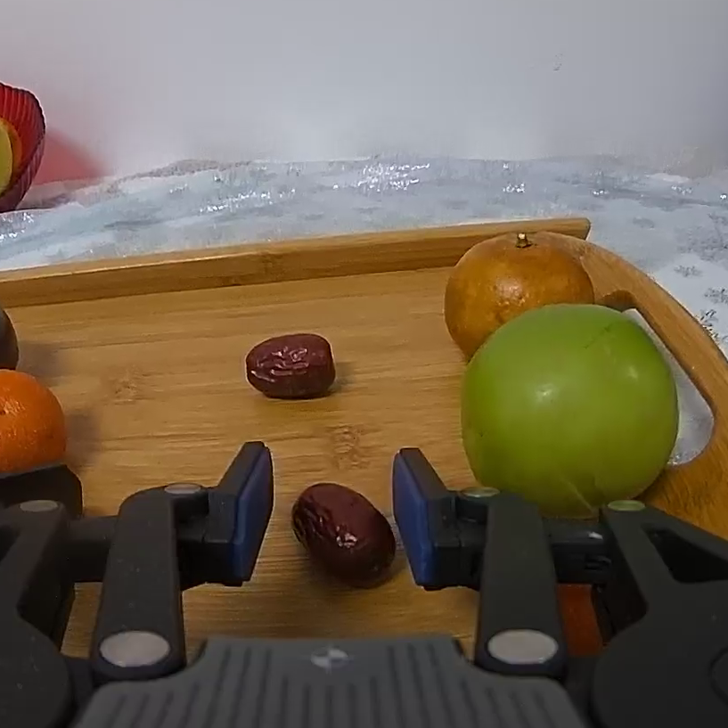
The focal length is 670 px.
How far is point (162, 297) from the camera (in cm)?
31.2
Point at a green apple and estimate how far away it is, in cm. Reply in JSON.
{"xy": [568, 408], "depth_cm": 14.8}
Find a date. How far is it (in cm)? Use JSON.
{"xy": [343, 532], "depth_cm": 15.8}
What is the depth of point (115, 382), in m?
0.252
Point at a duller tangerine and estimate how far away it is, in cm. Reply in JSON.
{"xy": [518, 288], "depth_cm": 21.5}
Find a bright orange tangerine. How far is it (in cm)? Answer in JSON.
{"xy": [7, 419], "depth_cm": 19.0}
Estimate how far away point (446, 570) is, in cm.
9.9
